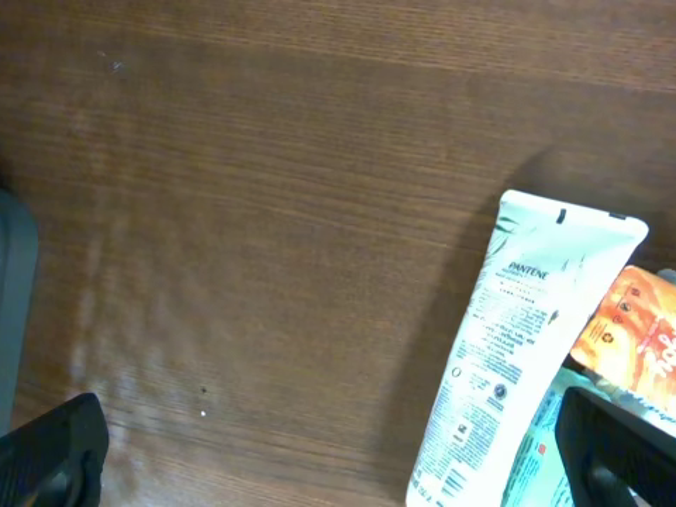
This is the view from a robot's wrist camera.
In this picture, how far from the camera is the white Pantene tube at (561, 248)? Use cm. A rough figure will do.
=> It's about 23 centimeters away.
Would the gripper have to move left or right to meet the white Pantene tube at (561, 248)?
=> Right, judging by the image.
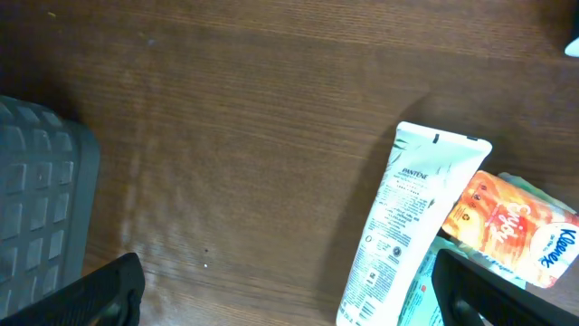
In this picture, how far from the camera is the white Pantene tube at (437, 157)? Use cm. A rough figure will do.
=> It's about 23 centimeters away.
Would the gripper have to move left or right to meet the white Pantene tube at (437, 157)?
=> Right, judging by the image.
